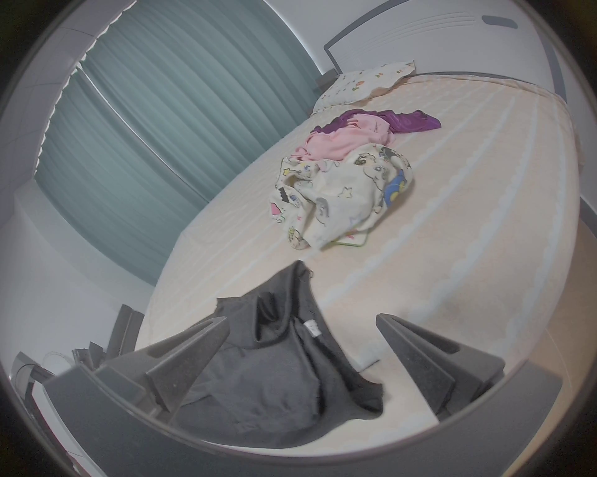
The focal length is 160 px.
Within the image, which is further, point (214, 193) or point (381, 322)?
point (214, 193)

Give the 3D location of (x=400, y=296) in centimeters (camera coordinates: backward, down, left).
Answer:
(-13.8, 5.6, -10.0)

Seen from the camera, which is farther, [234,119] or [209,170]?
[209,170]

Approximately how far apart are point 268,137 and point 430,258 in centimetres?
163.4

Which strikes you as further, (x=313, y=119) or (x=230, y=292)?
(x=313, y=119)

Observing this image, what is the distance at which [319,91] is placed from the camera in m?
1.252

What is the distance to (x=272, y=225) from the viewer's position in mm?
361

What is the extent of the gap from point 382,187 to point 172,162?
1.772 metres

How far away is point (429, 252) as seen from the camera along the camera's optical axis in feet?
0.466

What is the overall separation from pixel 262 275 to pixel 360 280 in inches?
6.57

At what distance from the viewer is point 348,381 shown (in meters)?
0.107

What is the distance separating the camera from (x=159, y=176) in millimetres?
1213

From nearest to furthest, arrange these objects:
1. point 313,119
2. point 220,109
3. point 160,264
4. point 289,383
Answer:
point 289,383
point 313,119
point 220,109
point 160,264

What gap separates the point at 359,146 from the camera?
0.768 feet

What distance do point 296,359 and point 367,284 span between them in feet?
0.362

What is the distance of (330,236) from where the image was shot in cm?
20.5

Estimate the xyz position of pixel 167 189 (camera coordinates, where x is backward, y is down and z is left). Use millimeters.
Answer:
(-1310, -502, 1316)

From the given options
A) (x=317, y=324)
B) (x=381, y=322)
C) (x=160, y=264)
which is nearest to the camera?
(x=381, y=322)

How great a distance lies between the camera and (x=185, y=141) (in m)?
1.142

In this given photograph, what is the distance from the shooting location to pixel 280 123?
1331 millimetres

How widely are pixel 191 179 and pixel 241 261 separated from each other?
1.500 meters

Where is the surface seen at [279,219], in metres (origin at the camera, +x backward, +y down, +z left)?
(-0.299, -0.037, 0.034)

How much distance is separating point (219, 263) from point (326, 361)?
369 millimetres
